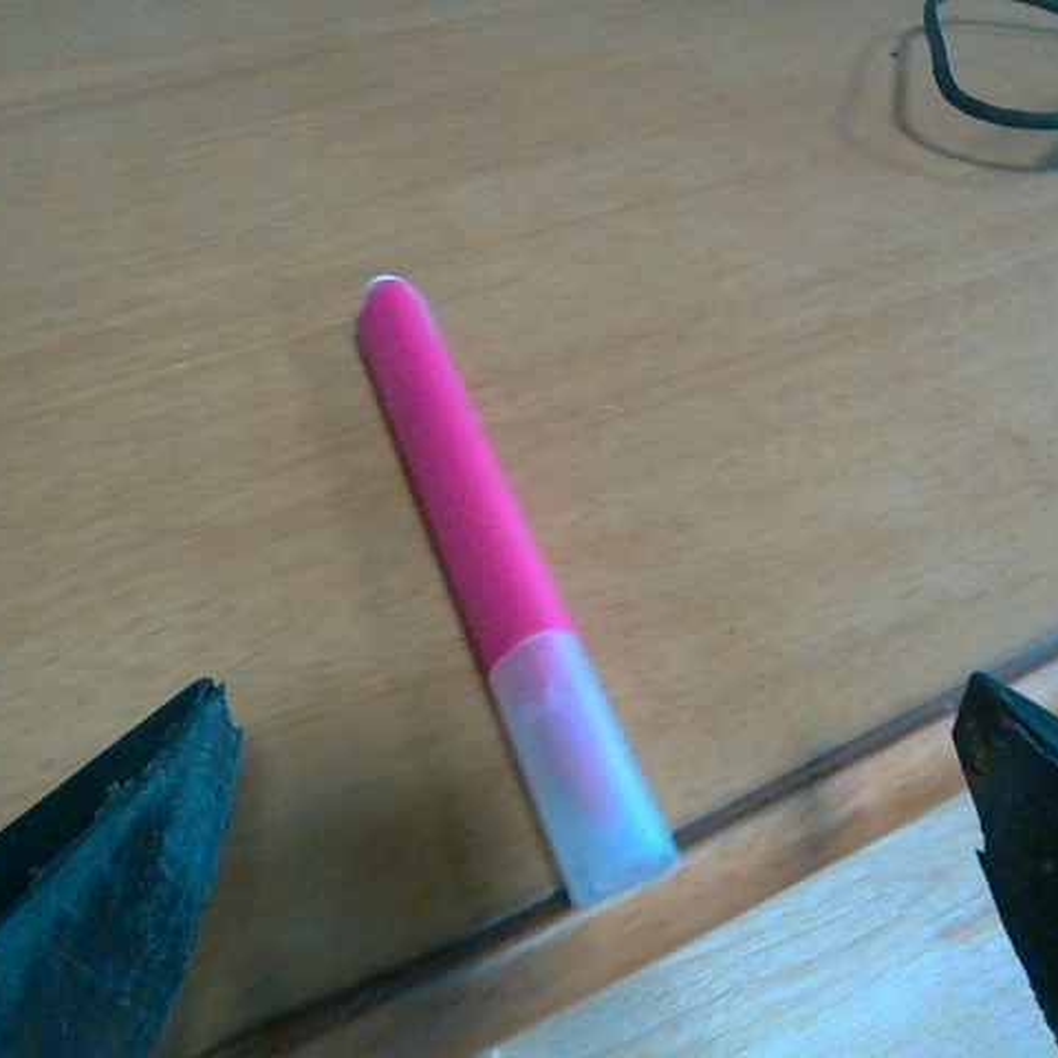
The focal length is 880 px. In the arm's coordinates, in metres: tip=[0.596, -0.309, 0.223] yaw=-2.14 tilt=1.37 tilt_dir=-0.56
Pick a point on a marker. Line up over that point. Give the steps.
Marker: pixel (600, 884)
Going straight down, the gripper lands at: (568, 830)
Offset right in the image ≈ 0.004 m
Offset up in the image ≈ -0.007 m
Image right, in the arm's axes = (cos(yaw), sin(yaw)) = (cos(-2.14), sin(-2.14)) = (-0.539, -0.842)
Image up, in the arm's axes = (-sin(yaw), cos(yaw)) = (0.842, -0.539)
Move = offset right * image right + offset up * image up = 0.004 * (-0.539, -0.842) + (-0.007) * (0.842, -0.539) = (-0.008, 0.000) m
New position = tip + move = (0.596, -0.309) + (-0.008, 0.000) = (0.588, -0.309) m
Length of the move = sqrt((-0.008)^2 + 0.000^2) = 0.008 m
Lined up before moving (within 0.02 m)? 0.008 < 0.02, so yes
